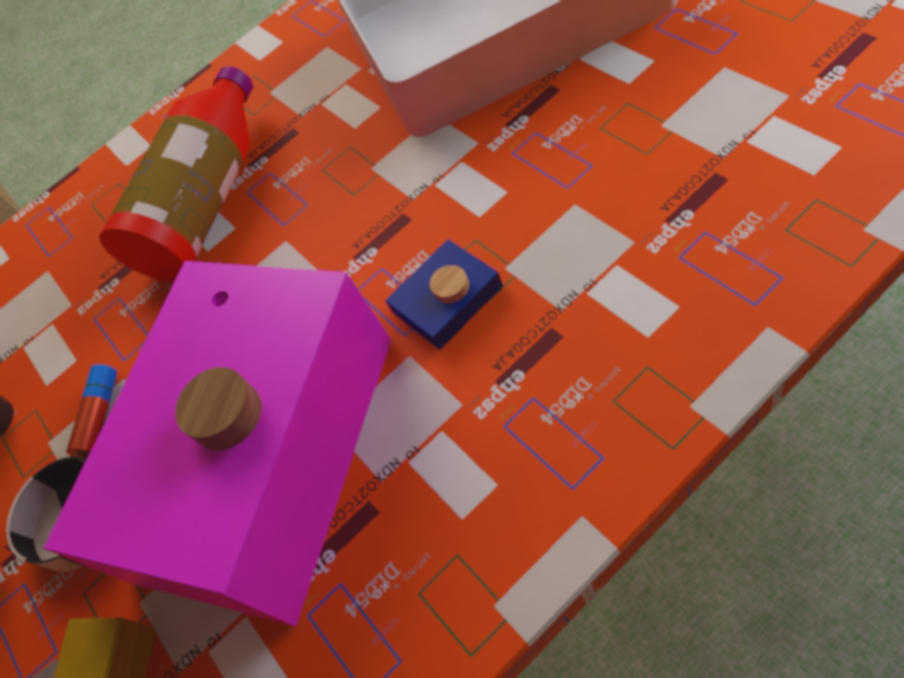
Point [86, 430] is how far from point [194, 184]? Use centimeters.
19.1

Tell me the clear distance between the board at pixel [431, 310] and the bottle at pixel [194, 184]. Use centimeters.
16.2

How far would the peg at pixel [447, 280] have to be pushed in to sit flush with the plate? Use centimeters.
0.8

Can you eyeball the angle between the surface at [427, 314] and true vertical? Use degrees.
90

